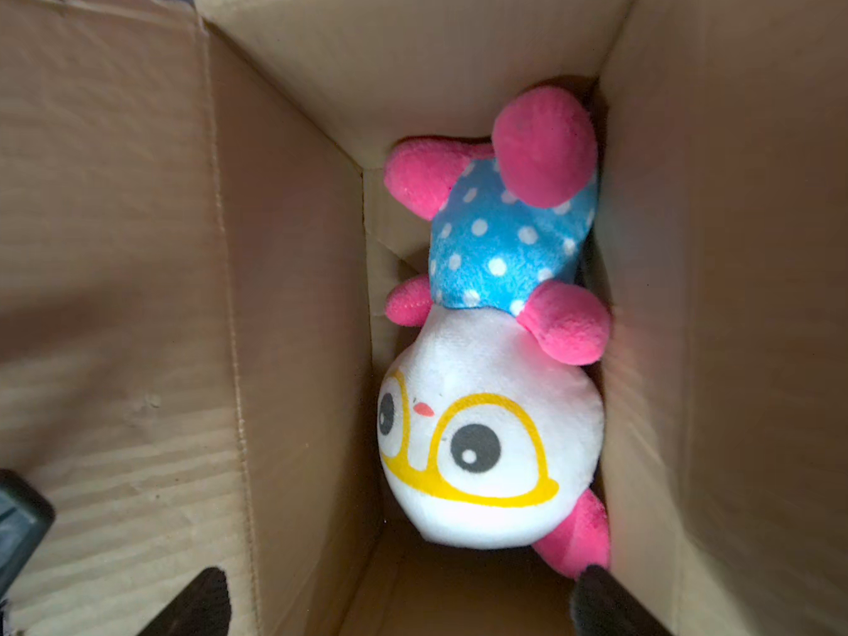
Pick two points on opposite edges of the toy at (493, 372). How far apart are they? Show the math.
Physical size ≈ 17.3 cm
Edge pixels: (493, 548), (495, 121)
Size in pixels = √((495 - 493)² + (548 - 121)²) = 427 px
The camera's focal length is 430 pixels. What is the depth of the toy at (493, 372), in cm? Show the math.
Depth = focal length × physical size / size in pixels = 430 × 17.3 / 427 = 17.4 cm
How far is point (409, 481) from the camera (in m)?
0.205
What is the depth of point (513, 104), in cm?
16.1
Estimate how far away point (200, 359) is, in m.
0.131
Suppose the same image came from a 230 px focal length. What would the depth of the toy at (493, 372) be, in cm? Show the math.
Depth = focal length × physical size / size in pixels = 230 × 17.3 / 427 = 9.3 cm
